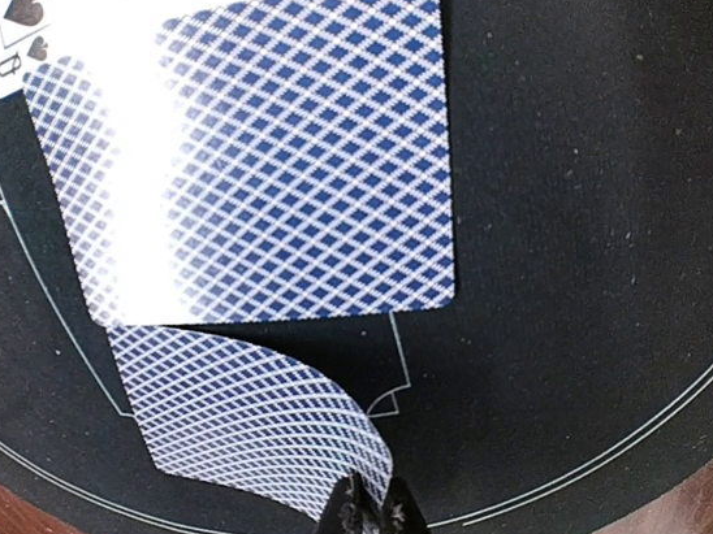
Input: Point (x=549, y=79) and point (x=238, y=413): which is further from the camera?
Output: point (x=238, y=413)
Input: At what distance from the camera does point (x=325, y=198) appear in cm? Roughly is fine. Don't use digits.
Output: eight centimetres
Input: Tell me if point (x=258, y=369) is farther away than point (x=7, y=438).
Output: no
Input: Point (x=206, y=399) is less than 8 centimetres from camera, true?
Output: no
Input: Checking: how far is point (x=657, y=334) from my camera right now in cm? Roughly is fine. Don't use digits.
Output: nine centimetres
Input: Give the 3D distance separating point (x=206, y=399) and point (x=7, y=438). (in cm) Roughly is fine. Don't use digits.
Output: twelve centimetres
